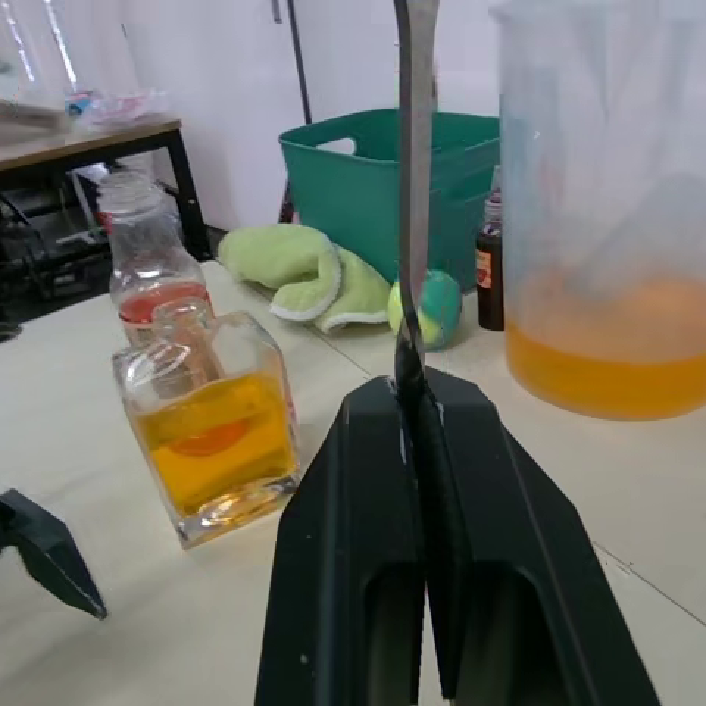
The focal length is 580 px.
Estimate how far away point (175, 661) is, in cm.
28.2
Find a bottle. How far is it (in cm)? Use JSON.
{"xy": [205, 390], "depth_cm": 30.9}
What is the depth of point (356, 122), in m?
0.70
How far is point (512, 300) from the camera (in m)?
0.43
